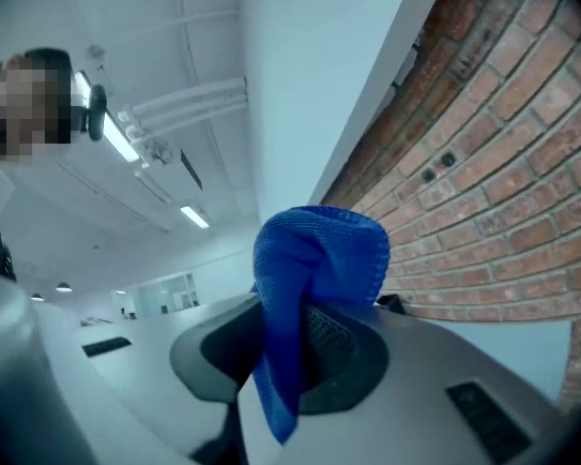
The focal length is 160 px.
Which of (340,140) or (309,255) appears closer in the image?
(309,255)

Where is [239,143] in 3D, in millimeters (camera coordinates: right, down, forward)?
(-785, -1366, 2181)

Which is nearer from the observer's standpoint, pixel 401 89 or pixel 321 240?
pixel 321 240

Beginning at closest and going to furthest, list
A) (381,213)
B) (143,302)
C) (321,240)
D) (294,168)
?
(321,240), (381,213), (294,168), (143,302)

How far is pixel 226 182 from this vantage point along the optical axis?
313.5cm

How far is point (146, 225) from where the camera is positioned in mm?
3515

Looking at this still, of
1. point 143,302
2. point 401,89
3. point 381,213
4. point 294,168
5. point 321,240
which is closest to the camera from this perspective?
point 321,240

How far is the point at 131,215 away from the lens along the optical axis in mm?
2878

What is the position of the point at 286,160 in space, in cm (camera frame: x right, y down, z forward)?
(-2.4, -45.1, 94.8)

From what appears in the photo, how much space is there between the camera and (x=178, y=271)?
4140mm

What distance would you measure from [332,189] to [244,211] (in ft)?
13.187

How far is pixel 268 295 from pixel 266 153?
4.777 ft

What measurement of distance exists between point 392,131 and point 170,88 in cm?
225.9

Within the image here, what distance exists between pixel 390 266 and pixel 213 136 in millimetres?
2456

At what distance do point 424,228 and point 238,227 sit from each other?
4876 millimetres

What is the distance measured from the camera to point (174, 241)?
4281 millimetres

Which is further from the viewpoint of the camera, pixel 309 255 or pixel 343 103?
pixel 343 103

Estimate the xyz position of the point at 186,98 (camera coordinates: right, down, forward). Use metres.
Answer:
(-0.976, -1.251, 1.045)

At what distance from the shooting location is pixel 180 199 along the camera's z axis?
95.97 inches

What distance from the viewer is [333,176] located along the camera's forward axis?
676 millimetres

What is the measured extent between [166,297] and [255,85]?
566.0cm

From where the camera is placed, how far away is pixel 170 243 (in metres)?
4.230

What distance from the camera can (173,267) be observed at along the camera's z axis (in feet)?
13.547
